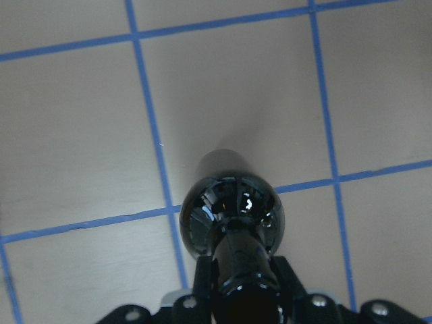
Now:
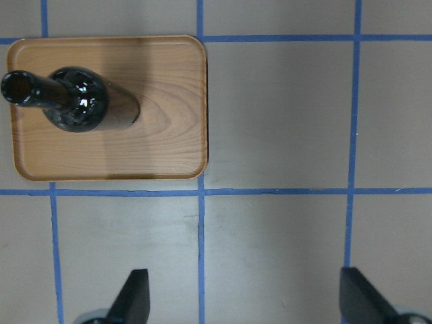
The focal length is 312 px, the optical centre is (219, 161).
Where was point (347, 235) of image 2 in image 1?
[178, 259]
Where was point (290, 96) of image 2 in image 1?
[75, 114]
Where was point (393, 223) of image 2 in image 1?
hidden
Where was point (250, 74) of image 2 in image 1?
[23, 97]
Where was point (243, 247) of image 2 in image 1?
[61, 294]
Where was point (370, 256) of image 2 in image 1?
hidden
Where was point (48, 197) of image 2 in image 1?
out of view
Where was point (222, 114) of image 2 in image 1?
[1, 148]
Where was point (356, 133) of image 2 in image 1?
[161, 144]
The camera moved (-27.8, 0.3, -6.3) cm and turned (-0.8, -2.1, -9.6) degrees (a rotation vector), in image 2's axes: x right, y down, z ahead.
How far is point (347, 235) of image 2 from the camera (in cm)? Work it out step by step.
Same point in image 1: (178, 259)
Lens distortion: small
Without the rotation = (178, 259) rotated by (0.8, 2.1, 9.6) degrees = (174, 247)
Parallax in x = 174 - 347 = -173 px
Pixels from centre = 174 - 219 = -45 px
Depth = (focal length · move right - pixels from centre · move ahead) / parallax = (312 · (-27.8) - (-45) · (-6.3)) / (-173) = (-8673.6 - 283.5) / (-173) = -8957.1 / (-173) = 51.8 cm
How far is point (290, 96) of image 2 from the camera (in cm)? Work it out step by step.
Same point in image 1: (75, 114)
Lens distortion: small
Without the rotation = (75, 114) rotated by (0.8, 2.1, 9.6) degrees = (98, 88)
Parallax in x = 98 - 290 = -192 px
Pixels from centre = 98 - 219 = -121 px
Depth = (focal length · move right - pixels from centre · move ahead) / parallax = (312 · (-27.8) - (-121) · (-6.3)) / (-192) = (-8673.6 - 762.3) / (-192) = -9435.9 / (-192) = 49.1 cm
